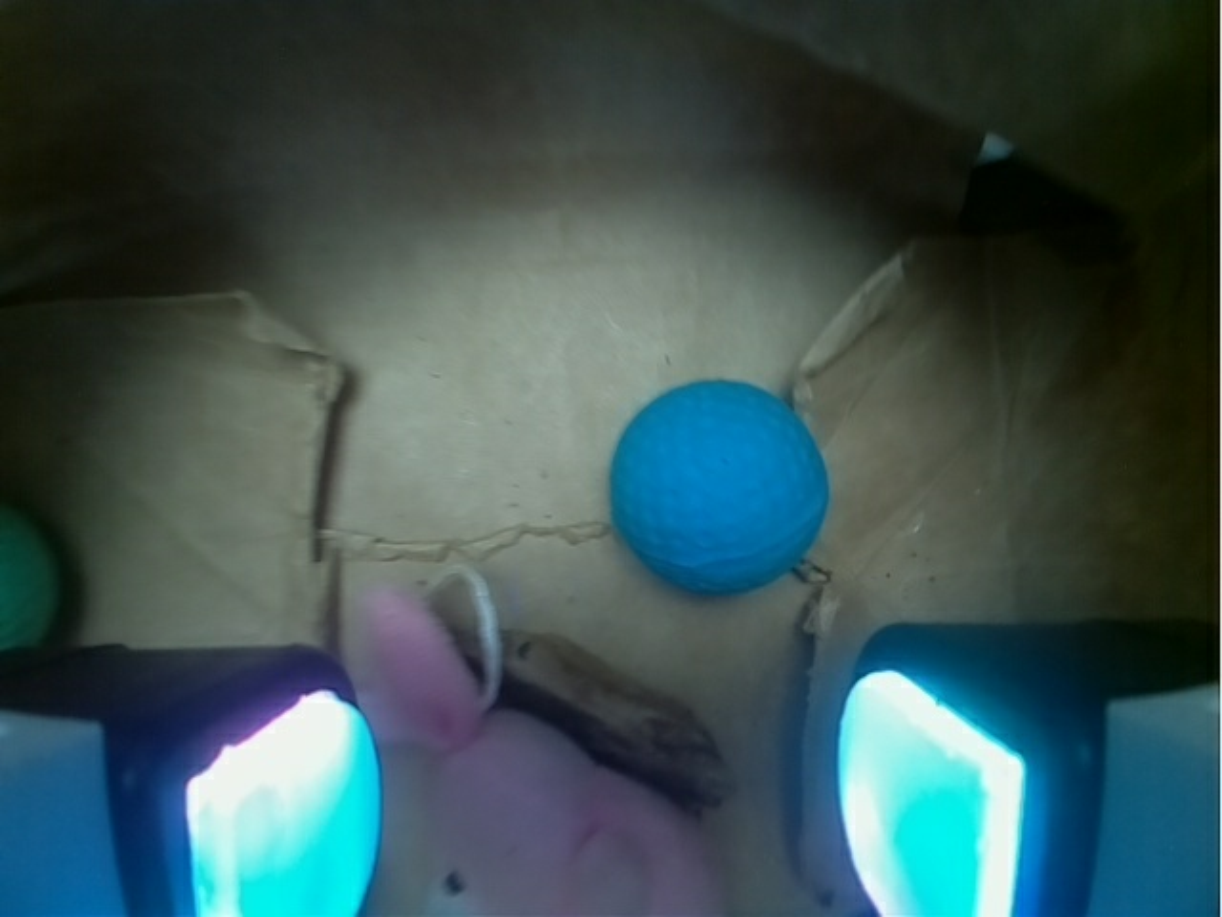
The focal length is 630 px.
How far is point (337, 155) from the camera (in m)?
0.125
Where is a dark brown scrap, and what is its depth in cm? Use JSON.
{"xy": [611, 698], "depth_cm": 12.2}
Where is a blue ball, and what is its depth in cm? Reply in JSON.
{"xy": [720, 484], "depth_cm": 10.9}
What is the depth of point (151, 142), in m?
0.112
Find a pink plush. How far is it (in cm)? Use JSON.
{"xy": [556, 812], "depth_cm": 10.5}
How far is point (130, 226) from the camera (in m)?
0.127
